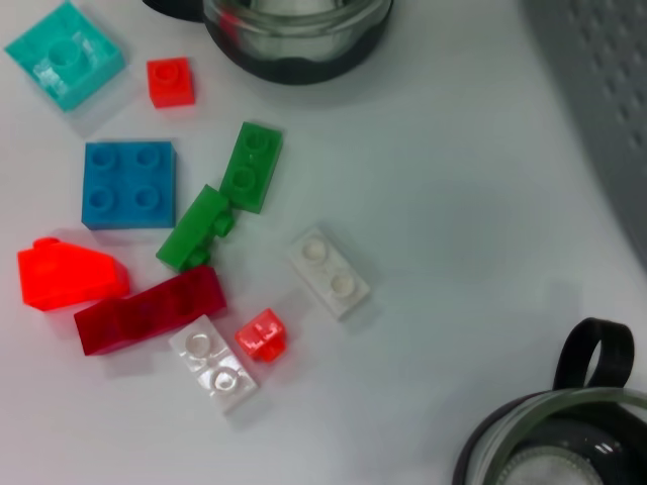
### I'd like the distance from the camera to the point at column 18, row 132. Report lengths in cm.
23.7 centimeters.

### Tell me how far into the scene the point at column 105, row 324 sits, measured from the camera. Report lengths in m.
0.208 meters.

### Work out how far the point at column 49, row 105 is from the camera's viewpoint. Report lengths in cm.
24.1 centimeters.

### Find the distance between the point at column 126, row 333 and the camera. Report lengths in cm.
20.7 centimeters.

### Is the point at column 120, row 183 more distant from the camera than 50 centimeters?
No.

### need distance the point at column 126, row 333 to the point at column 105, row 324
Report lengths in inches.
0.3 inches.

